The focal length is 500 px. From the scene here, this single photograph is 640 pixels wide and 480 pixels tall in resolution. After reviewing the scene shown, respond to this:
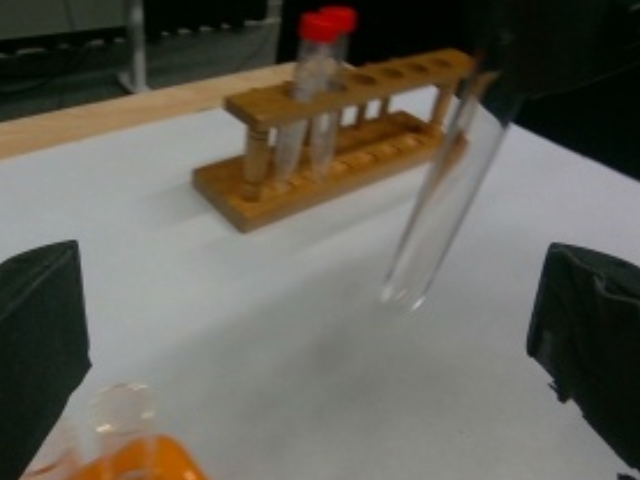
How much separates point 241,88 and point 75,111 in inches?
7.32

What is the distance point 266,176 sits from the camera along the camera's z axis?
14.53 inches

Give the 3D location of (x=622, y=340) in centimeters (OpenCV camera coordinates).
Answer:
(4.2, 1.4, 7.5)

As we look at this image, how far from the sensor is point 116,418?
0.391 ft

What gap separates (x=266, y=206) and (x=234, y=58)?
210.5 cm

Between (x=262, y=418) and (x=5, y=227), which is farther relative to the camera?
(x=5, y=227)

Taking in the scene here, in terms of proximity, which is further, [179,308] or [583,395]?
[179,308]

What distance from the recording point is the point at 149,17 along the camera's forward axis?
86.31 inches

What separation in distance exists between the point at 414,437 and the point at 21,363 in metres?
0.213

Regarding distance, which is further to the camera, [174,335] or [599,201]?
[599,201]

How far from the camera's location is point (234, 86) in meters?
0.573

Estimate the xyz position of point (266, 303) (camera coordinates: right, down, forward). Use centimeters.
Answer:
(-3.2, 3.8, 29.4)

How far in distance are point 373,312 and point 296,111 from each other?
13.0 cm

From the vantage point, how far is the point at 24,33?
1.478 metres

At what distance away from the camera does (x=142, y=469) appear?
0.133 m

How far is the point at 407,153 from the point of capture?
440 millimetres

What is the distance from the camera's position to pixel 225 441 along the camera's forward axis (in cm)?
22.4
